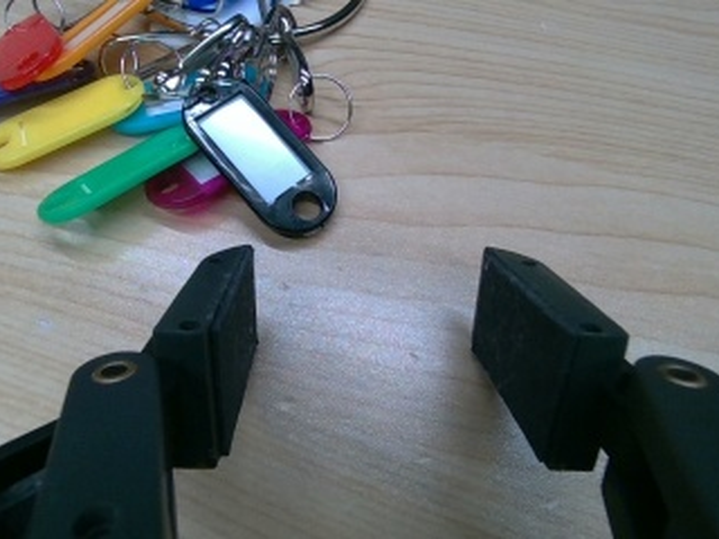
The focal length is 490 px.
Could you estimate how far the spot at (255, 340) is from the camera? Approx. 10.6 cm
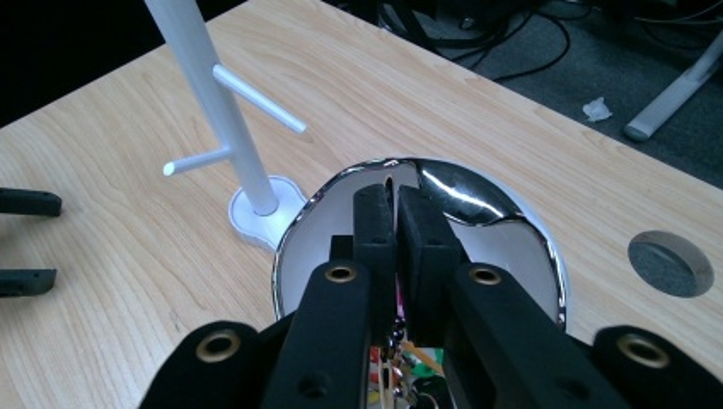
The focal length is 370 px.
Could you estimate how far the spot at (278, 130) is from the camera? Approx. 35.7 cm
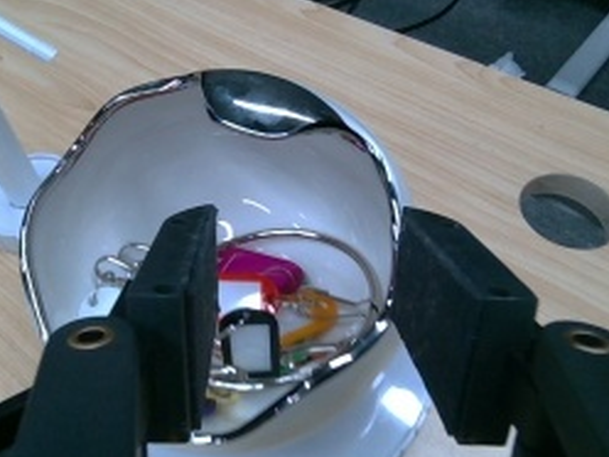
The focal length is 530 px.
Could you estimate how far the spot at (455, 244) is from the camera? Approx. 9.3 cm
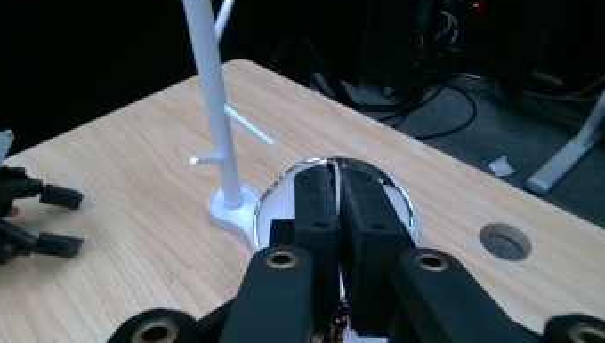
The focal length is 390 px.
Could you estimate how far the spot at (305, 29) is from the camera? Approx. 158.1 cm
